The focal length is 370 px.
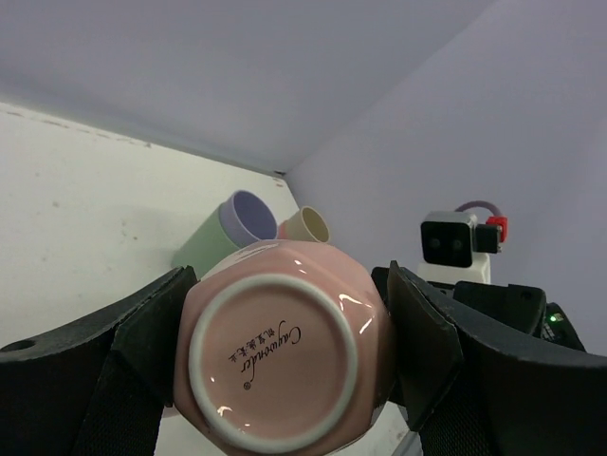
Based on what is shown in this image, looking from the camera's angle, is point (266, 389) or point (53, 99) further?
point (53, 99)

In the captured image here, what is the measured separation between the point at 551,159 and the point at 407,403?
83.8 centimetres

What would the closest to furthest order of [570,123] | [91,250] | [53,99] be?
[91,250] < [53,99] < [570,123]

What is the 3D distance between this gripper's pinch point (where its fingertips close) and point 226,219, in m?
0.360

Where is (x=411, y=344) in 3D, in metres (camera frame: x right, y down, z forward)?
(0.029, 0.032, 0.103)

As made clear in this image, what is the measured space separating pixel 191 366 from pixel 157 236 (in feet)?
1.701

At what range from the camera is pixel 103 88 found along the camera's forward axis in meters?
0.587

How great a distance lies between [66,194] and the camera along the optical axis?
1.597ft

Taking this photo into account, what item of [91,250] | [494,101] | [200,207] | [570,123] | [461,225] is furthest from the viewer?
[494,101]

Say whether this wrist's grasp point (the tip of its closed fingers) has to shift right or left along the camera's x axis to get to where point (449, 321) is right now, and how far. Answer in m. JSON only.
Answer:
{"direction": "right", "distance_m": 0.043}

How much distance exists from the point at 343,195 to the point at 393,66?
341mm

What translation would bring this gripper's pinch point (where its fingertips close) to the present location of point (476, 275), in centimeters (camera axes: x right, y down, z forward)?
(14.2, 1.1, 14.6)

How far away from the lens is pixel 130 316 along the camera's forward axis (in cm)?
9.8

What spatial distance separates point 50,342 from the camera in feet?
0.248

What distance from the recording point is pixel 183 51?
1.939 ft

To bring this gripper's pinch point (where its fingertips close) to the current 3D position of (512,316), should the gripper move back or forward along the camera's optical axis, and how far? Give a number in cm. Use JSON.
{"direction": "forward", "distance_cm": 9.3}

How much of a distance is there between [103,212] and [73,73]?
0.217 meters

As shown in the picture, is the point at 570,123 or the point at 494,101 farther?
the point at 494,101

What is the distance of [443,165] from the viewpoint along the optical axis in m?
0.883

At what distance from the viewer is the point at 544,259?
0.766 metres

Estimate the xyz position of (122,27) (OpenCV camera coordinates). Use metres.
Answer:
(-0.262, -0.286, 0.513)

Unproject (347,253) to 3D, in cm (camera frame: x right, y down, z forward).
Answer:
(10.3, 6.0, 100.0)

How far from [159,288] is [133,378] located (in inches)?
1.16

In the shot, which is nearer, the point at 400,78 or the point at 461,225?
the point at 461,225

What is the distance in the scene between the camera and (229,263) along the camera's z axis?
109mm

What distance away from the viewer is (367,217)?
97.9cm

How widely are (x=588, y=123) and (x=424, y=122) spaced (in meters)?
0.332
